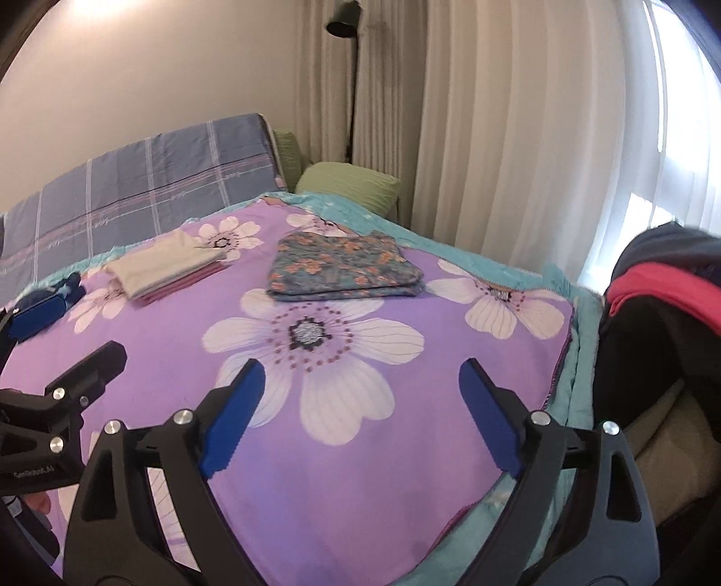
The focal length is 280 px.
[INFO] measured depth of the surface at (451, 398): 229 millimetres
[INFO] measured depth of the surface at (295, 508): 146 millimetres
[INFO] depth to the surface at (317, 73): 1119 millimetres
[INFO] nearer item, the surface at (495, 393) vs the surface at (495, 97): The surface at (495, 393)
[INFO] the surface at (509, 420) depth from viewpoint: 67 millimetres
